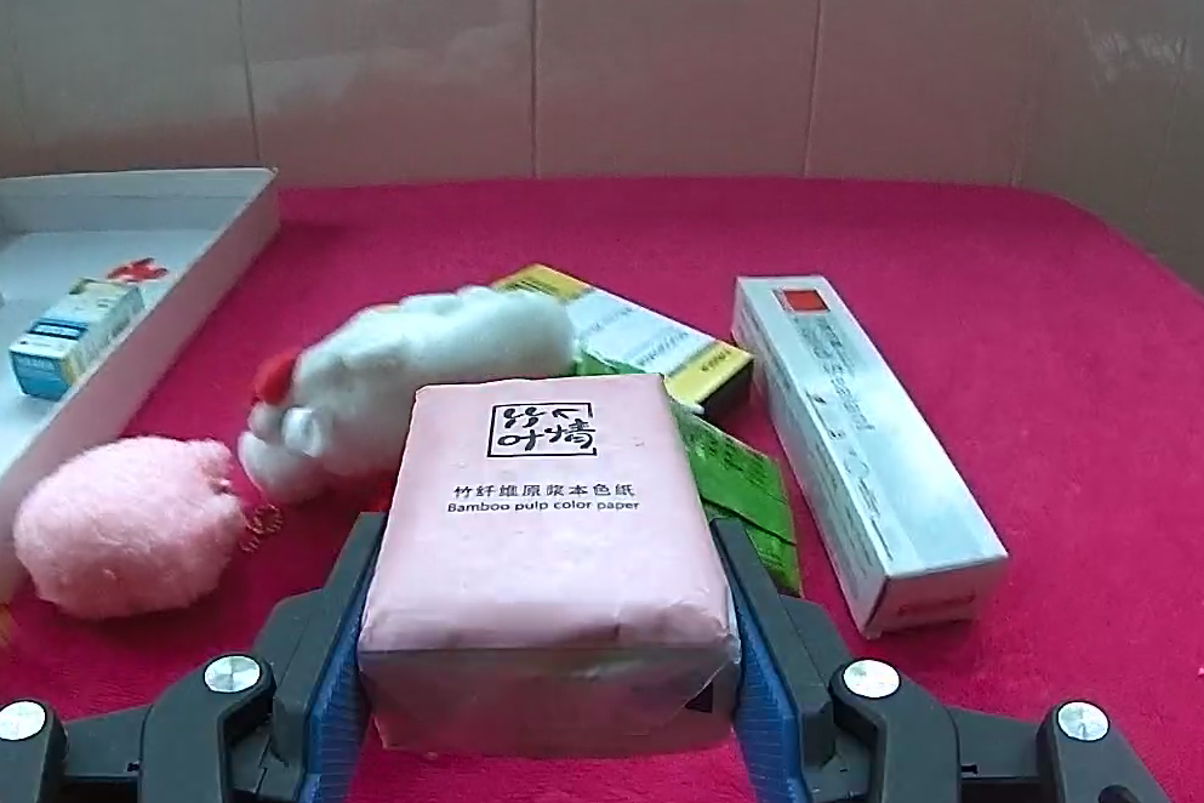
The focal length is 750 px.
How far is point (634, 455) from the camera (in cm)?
11.7
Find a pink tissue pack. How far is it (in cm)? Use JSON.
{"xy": [542, 545], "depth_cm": 9.8}
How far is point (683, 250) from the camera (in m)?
0.41
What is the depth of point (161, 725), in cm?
6.6
